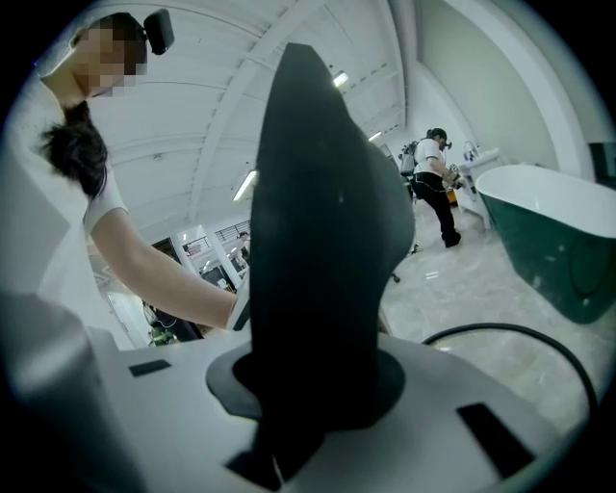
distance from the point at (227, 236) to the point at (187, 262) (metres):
1.4
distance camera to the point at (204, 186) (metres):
2.7
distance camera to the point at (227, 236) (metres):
4.0
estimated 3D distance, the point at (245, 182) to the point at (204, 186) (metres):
0.9
